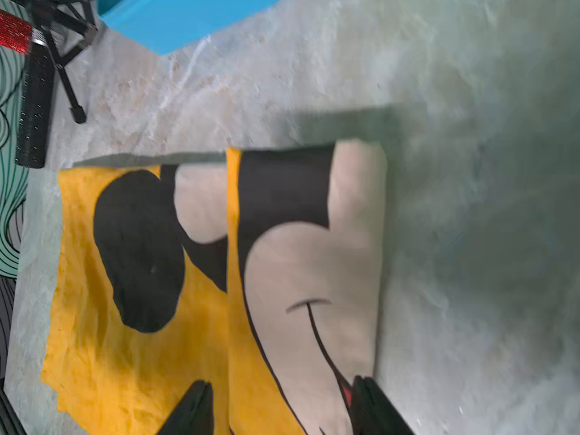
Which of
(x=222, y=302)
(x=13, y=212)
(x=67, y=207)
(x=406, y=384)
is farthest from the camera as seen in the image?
(x=13, y=212)

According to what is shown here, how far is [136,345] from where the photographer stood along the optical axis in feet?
0.865

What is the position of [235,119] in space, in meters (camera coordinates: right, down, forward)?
(-0.041, -0.069, 0.227)

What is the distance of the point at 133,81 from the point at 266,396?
1.107ft

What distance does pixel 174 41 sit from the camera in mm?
271

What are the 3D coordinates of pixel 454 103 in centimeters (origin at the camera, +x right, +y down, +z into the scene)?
(7.5, -4.8, 14.4)

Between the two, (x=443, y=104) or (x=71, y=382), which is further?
(x=71, y=382)

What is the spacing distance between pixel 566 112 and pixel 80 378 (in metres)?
0.435

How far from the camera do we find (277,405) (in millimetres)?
151

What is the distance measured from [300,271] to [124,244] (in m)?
0.207

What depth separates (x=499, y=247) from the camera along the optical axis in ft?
0.429

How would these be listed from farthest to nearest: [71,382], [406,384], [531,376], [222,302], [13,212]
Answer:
[13,212]
[71,382]
[222,302]
[406,384]
[531,376]

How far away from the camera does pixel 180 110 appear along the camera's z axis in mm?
275

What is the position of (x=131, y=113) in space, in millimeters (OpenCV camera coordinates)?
(-181, -110, 335)

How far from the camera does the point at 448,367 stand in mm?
137

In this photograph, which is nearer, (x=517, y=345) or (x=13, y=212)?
(x=517, y=345)

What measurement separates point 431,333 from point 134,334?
0.248 metres

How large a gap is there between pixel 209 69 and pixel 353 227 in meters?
0.188

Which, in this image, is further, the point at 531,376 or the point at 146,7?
the point at 146,7

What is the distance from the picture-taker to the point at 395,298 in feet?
0.493

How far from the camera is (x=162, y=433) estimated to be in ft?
0.226

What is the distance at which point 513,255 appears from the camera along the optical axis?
5.05 inches

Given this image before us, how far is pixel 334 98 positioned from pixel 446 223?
87 mm
